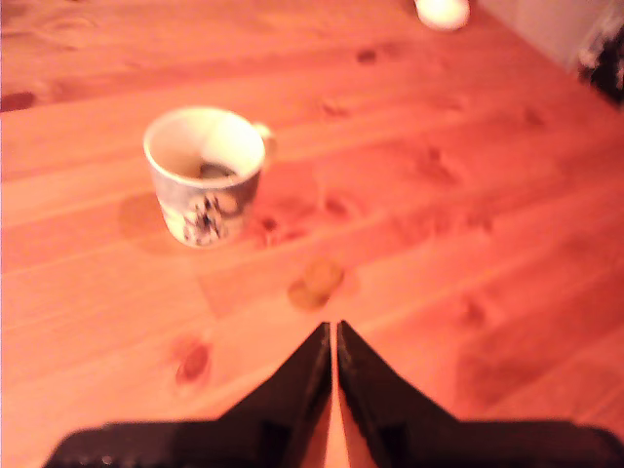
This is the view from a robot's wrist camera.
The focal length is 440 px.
Give the depth of the capsule near [318, 280] relative to the camera. Use cm. -> Maybe 31.9 centimeters.
If I'm looking through this camera, how far away is the point at [508, 170], in cm? -> Roughly 49.2 centimeters from the viewpoint.
Which has the larger depth value, the point at [504, 38] or the point at [306, 307]? -> The point at [504, 38] is further away.
What depth does the camera see the point at [590, 269] at, in cm? -> I'd estimate 41.7 centimeters.
